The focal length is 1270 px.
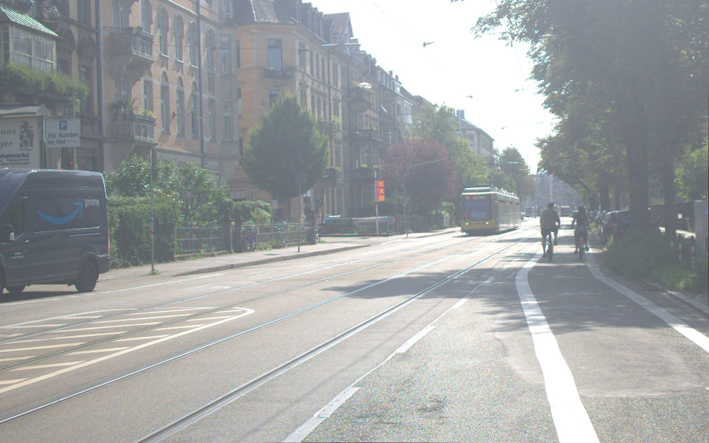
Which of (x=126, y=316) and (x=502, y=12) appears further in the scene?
(x=502, y=12)

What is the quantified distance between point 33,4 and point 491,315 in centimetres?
3065

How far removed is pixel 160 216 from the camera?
137ft

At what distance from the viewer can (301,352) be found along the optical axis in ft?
45.3

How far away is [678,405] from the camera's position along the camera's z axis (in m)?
9.60

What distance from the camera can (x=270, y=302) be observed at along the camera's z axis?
21619 millimetres

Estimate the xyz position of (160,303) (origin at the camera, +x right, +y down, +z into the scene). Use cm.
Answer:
(-338, 152, 2237)

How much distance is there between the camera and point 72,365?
13026 millimetres

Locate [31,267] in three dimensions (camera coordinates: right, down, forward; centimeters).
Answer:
(-644, 101, 2545)

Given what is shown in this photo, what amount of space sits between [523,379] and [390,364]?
1.79 metres

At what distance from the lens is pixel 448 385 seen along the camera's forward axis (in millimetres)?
10632

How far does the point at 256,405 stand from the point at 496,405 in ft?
6.03

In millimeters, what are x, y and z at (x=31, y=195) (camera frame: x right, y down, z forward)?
(-6480, -424, 25560)

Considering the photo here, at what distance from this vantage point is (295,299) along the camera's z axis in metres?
22.6

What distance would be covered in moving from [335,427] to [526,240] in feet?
98.0

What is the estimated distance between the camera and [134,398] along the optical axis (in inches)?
414

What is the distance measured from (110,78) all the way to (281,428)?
47.2 m

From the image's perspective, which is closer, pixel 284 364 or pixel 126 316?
pixel 284 364

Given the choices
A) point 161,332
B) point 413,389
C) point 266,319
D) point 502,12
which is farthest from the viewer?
point 502,12

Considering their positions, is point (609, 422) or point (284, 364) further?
point (284, 364)

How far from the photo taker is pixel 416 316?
17656 millimetres

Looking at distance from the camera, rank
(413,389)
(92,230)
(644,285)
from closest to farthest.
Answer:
(413,389), (644,285), (92,230)

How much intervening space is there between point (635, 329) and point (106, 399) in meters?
7.04
